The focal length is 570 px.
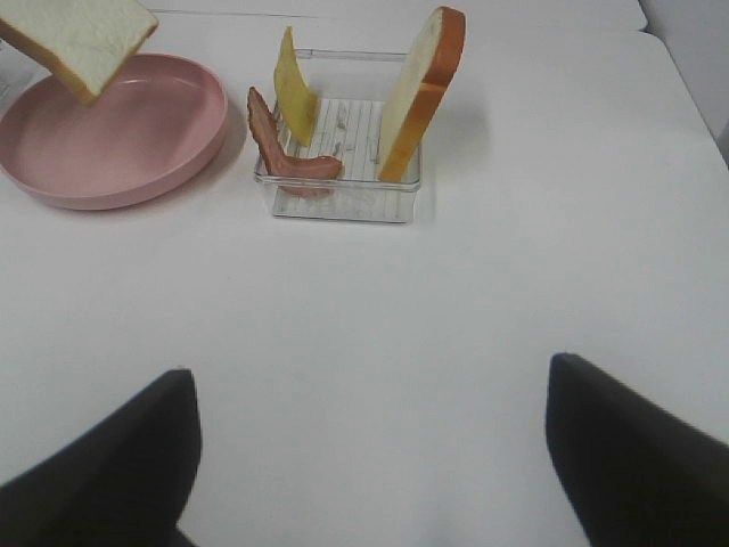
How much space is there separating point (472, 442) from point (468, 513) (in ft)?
0.14

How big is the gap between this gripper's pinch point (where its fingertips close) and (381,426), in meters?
0.26

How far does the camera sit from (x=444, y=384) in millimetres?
383

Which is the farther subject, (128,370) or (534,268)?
(534,268)

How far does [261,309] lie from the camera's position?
0.42 metres

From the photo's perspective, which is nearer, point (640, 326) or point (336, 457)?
point (336, 457)

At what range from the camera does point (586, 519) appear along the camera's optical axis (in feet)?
0.34

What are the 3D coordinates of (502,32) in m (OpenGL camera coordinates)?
(0.163, 0.258, -0.673)

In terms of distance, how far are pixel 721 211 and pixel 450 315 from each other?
0.859ft

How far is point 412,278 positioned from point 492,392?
107 mm

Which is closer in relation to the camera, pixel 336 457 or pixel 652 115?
pixel 336 457

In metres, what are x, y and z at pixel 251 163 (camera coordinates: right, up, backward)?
(-0.105, 0.082, -0.527)

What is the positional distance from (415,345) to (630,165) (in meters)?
0.28

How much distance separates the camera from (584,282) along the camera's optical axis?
1.438ft

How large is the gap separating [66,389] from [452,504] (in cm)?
26.0

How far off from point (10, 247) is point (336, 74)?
1.087 feet

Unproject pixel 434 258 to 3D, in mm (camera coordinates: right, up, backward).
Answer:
(56, -5, -454)

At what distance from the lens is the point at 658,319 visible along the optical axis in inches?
16.40

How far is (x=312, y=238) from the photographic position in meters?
0.47

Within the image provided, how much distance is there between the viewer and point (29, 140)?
527 mm

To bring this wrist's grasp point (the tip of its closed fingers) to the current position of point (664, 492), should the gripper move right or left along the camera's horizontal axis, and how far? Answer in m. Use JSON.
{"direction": "right", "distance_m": 0.041}

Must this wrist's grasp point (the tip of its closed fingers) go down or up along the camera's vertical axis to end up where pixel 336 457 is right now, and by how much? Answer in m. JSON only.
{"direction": "down", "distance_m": 0.095}

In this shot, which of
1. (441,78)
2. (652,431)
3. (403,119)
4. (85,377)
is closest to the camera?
(652,431)

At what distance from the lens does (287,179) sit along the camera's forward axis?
452mm

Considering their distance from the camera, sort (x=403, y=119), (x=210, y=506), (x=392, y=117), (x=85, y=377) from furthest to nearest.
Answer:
1. (x=392, y=117)
2. (x=403, y=119)
3. (x=85, y=377)
4. (x=210, y=506)

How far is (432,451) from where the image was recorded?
354 millimetres

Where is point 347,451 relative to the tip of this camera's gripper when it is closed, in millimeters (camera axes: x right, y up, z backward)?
(-10, -93, -234)
